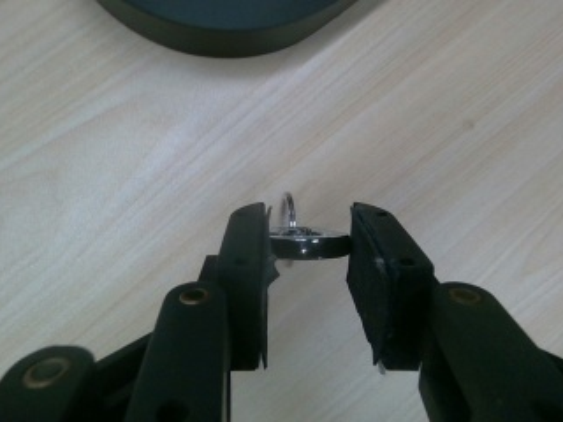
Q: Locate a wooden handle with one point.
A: Not in this picture
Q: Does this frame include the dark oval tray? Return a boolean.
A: True
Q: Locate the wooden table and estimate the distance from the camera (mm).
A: (58,176), 164 mm
